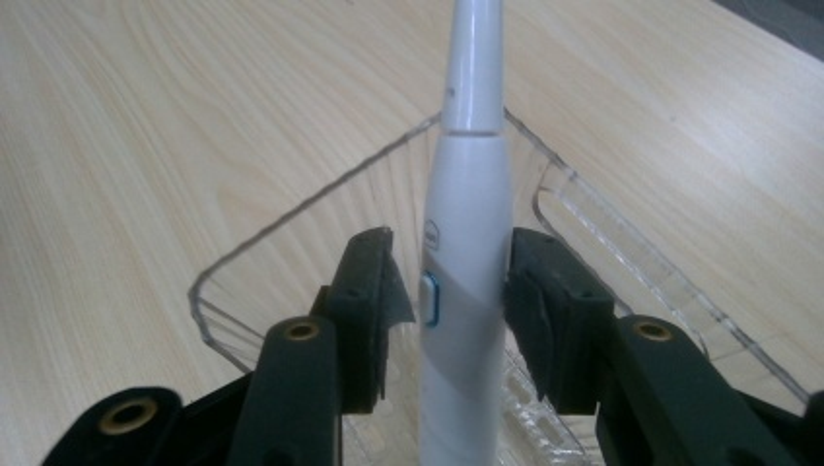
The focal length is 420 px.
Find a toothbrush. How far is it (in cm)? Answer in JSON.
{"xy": [467, 226], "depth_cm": 8.5}
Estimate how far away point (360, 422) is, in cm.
18.2
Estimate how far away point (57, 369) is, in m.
0.195
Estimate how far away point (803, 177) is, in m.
0.232
